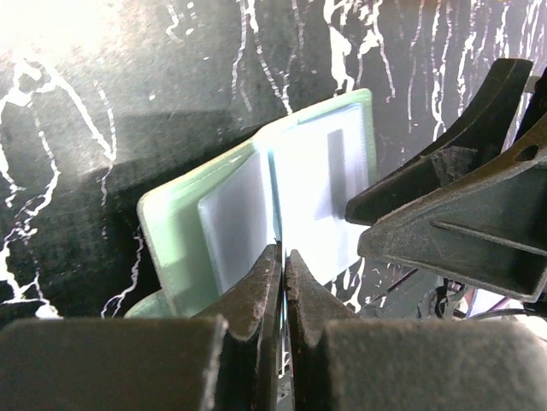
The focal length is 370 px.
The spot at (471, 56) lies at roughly 33.4 centimetres from the camera.
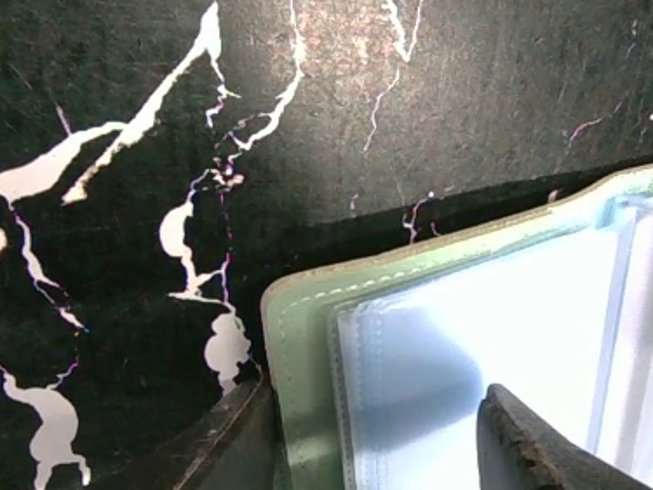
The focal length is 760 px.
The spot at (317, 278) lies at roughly 13.1 centimetres from the camera.
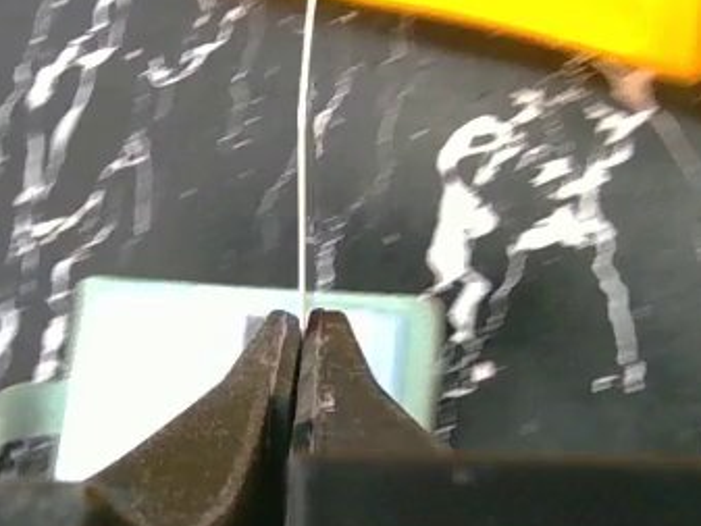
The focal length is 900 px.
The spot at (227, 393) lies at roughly 10.6 centimetres from the camera.
